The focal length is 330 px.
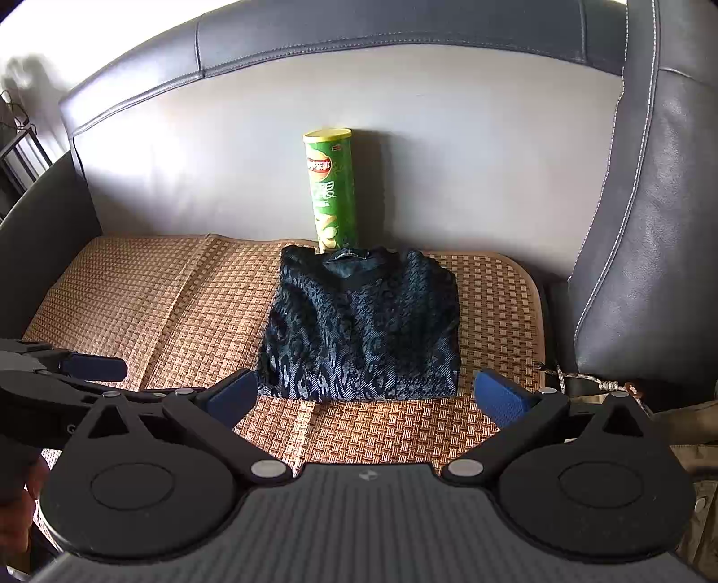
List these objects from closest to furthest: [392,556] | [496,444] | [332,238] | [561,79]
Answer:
[392,556], [496,444], [561,79], [332,238]

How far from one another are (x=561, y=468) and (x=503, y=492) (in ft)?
0.047

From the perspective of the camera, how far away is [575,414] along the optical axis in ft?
0.245

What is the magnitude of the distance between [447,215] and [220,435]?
0.509 metres

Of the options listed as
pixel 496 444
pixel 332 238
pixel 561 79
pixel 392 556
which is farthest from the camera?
pixel 332 238

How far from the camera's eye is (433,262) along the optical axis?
447 mm

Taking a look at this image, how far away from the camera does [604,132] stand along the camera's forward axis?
1.089 feet

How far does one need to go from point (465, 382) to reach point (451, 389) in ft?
0.092

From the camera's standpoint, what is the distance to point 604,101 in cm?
30.4

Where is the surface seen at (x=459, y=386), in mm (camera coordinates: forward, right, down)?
(377, 114, 102)

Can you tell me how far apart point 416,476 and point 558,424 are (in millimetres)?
46

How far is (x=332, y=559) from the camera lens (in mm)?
37

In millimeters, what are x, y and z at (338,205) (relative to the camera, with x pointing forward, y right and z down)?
(470, -37, -138)

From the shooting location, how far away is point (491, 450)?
6.2 cm

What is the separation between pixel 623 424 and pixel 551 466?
0.036 metres

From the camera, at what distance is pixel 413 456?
0.336 m

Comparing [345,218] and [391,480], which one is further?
[345,218]

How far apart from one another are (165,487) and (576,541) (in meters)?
0.070

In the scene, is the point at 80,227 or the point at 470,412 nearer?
the point at 470,412

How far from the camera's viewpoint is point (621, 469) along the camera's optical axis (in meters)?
0.046

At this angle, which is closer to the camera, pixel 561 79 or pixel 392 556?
pixel 392 556

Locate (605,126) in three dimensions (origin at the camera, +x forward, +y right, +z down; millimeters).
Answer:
(326, 336, -242)

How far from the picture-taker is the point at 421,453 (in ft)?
1.104
